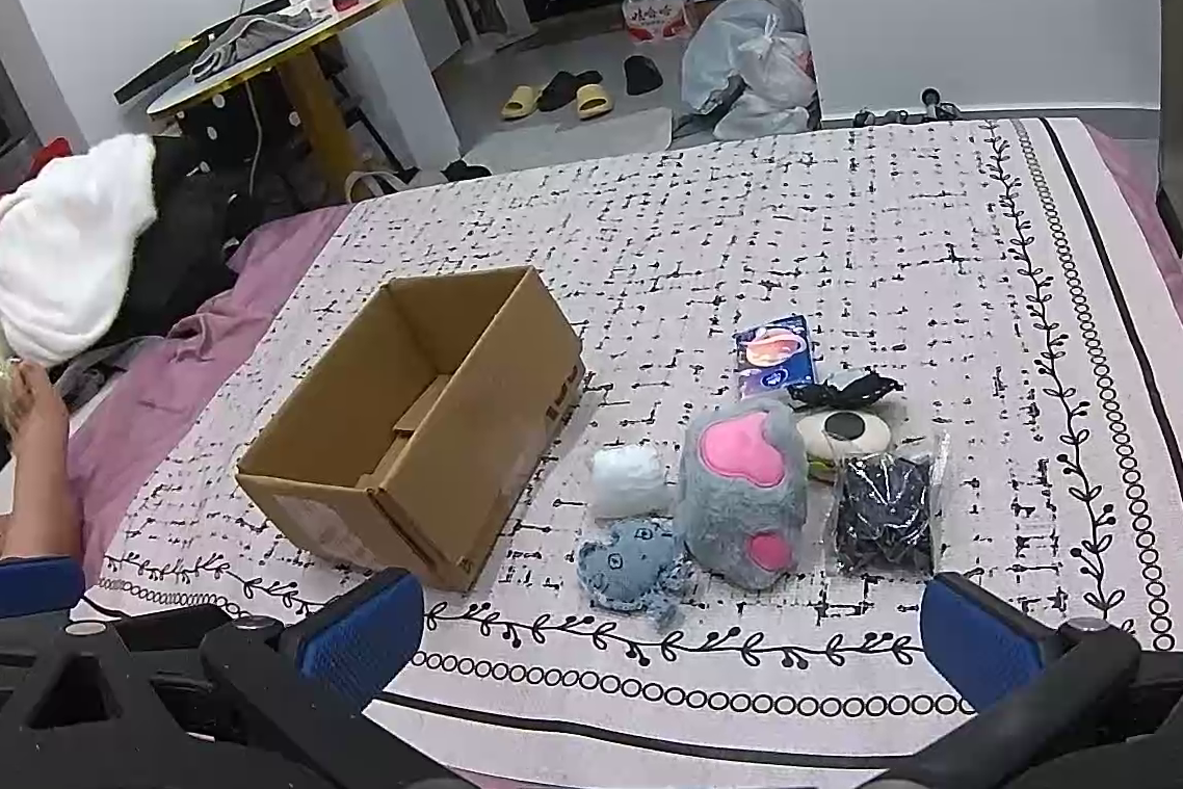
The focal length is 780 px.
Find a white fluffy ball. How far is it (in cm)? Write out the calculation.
Pixel: (628, 477)
Edge pixels: (628, 444), (634, 517)
Size in the image = √((634 - 628)² + (517 - 444)²) = 73 px
True size ≈ 4.5 cm
Distance = focal length × true size / size in the image = 780 × 4.5 / 73 = 48.1 cm
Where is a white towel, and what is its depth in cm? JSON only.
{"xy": [69, 256], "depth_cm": 84.5}
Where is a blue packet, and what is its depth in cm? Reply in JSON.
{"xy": [777, 353], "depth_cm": 53.9}
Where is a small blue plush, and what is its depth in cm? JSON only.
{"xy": [630, 566], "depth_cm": 43.2}
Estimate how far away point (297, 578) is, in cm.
51.2
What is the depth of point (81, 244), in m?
0.852
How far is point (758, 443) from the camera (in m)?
0.416
